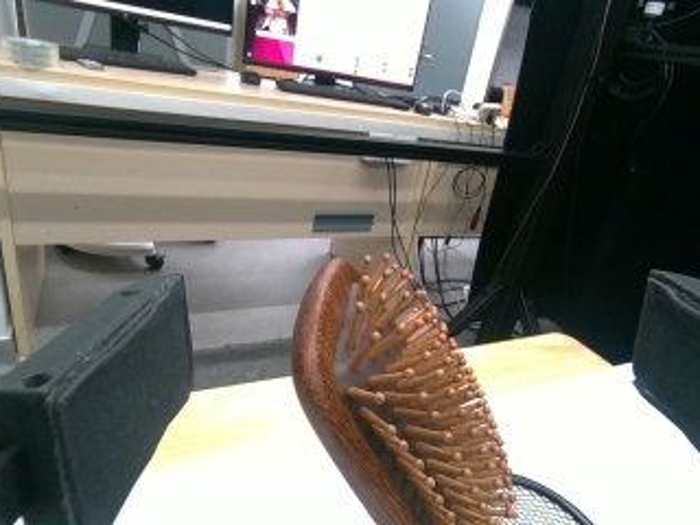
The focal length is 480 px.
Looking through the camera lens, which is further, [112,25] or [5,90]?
[112,25]

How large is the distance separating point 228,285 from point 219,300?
0.116 metres

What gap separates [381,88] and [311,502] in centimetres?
159.8

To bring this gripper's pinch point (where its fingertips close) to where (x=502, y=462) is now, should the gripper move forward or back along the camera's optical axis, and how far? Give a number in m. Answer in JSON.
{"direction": "forward", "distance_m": 0.046}

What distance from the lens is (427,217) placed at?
65.72 inches

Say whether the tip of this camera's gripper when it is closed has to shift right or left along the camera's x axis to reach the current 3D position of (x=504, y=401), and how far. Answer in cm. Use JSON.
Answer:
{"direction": "right", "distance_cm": 13.5}

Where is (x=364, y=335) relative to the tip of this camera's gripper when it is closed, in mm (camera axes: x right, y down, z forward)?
(-9, 15, 26)

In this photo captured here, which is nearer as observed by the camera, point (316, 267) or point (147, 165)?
point (147, 165)

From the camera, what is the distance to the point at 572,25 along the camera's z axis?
1.214 meters

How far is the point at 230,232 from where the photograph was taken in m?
1.404

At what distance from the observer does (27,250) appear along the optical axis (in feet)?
4.311

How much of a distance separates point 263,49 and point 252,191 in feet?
1.622

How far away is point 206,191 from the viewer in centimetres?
131.1

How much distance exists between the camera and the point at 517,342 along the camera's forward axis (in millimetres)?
584

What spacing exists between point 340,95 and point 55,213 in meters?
0.862

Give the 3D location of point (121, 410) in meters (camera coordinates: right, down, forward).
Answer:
(-0.034, 0.022, 0.070)

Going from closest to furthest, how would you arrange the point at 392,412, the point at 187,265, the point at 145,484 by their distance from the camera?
the point at 392,412
the point at 145,484
the point at 187,265

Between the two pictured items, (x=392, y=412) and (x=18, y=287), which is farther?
(x=18, y=287)

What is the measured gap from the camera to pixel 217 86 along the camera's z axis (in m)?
1.282

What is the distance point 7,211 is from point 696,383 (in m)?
1.359

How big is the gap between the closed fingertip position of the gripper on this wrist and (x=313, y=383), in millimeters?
35

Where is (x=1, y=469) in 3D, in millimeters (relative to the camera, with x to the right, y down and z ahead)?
(-40, 24, 55)

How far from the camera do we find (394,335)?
141 millimetres

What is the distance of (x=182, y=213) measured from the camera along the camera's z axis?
1318 mm

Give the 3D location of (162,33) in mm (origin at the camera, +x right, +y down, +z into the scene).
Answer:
(-609, -745, 1547)

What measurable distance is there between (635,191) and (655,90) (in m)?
0.276

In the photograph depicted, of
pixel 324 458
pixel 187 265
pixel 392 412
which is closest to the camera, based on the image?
pixel 392 412
